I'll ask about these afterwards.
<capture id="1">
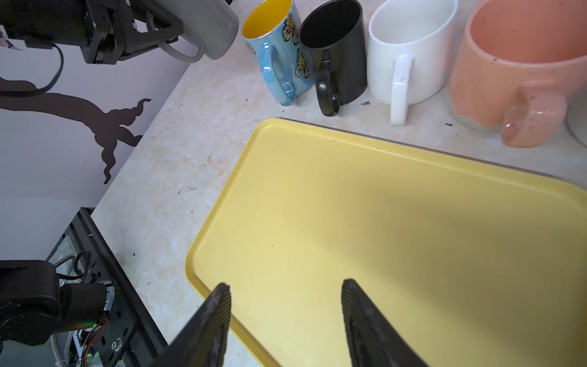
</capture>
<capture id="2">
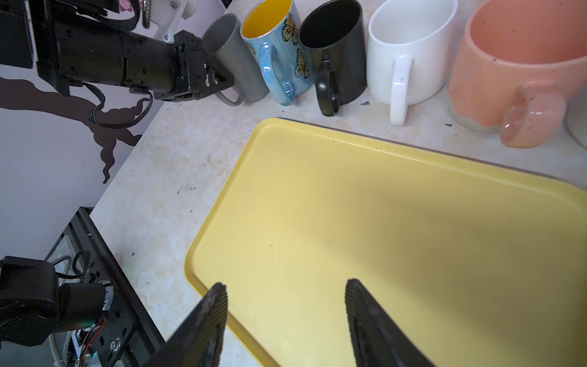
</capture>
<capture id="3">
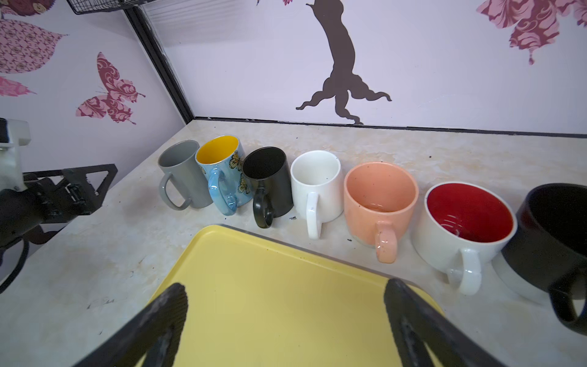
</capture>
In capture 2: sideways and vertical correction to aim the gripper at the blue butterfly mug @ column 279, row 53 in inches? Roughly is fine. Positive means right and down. (+0, -4)
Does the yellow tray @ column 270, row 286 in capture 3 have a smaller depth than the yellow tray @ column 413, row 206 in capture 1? no
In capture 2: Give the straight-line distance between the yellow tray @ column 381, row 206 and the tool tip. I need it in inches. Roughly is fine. 7
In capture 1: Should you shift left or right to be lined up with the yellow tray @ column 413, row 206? right
